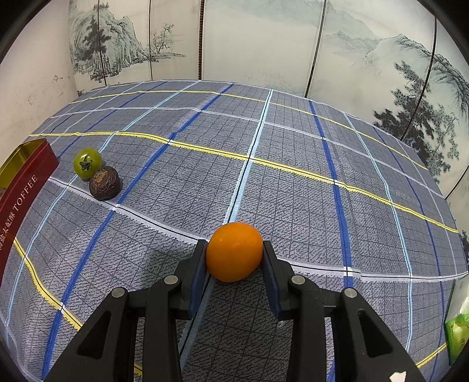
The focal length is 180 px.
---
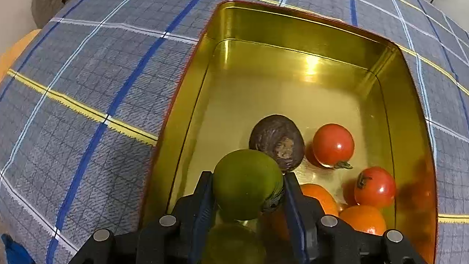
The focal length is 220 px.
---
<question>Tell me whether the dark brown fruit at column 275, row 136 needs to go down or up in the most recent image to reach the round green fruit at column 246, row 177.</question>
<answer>Down</answer>
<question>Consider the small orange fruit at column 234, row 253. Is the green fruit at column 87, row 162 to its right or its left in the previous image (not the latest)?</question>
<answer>Left</answer>
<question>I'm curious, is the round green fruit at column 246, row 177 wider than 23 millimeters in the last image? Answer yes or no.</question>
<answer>Yes</answer>
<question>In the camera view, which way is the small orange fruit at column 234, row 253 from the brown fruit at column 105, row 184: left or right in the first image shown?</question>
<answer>Right</answer>
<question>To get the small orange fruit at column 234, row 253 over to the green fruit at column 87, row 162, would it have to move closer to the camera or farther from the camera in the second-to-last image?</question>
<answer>Farther</answer>
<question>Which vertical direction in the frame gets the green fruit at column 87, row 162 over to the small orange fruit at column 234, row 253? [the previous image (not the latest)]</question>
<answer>Down</answer>
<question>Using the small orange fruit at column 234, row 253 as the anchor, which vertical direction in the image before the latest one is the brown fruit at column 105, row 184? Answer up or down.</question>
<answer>Up</answer>
